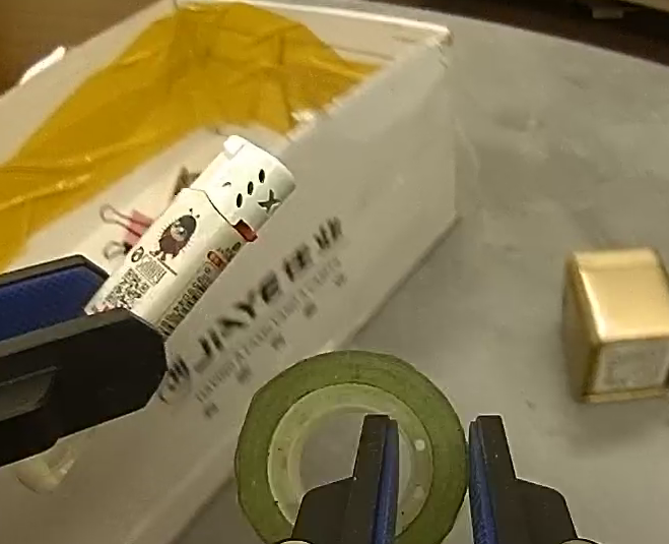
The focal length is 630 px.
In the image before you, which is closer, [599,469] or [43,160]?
[599,469]

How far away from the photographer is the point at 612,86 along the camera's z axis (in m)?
0.450

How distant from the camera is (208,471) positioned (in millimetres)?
255

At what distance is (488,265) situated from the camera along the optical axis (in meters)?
0.337

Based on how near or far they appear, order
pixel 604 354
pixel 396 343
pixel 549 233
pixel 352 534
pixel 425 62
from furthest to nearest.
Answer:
pixel 549 233 → pixel 396 343 → pixel 425 62 → pixel 604 354 → pixel 352 534

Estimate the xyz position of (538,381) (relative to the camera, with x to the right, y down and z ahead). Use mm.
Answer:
(95, 52, 280)

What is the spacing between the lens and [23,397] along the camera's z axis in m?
0.087

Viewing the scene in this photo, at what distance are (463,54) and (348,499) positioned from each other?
19.43 inches

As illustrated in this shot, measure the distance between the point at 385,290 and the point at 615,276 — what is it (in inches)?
4.66

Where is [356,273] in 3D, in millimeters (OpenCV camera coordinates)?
(10, 0, 292)

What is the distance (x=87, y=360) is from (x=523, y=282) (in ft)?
0.877

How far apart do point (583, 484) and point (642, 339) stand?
0.067m

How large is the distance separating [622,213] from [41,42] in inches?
97.04

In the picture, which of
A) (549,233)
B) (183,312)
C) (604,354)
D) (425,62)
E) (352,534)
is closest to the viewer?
(352,534)

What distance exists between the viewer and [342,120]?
24.4 centimetres

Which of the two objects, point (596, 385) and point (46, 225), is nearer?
point (596, 385)

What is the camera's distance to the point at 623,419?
25.5 centimetres

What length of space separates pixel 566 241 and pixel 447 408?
248 mm

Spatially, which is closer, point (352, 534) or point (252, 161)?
point (352, 534)

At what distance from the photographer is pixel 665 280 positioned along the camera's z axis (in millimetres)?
249

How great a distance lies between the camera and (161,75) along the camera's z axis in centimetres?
42.1

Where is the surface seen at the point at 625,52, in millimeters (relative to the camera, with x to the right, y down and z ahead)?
(712, -554, 1373)

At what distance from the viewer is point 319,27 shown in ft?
1.103
